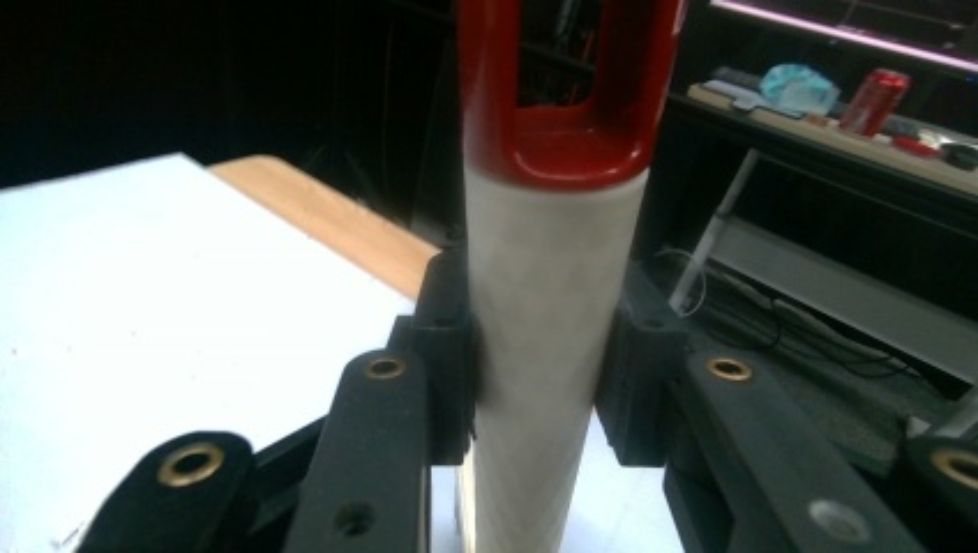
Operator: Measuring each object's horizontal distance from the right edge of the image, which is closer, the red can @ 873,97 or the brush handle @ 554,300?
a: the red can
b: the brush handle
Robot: a
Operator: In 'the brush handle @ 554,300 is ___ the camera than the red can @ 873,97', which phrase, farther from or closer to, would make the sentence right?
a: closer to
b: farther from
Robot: a
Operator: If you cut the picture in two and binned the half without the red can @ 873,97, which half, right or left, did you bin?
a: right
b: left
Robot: b
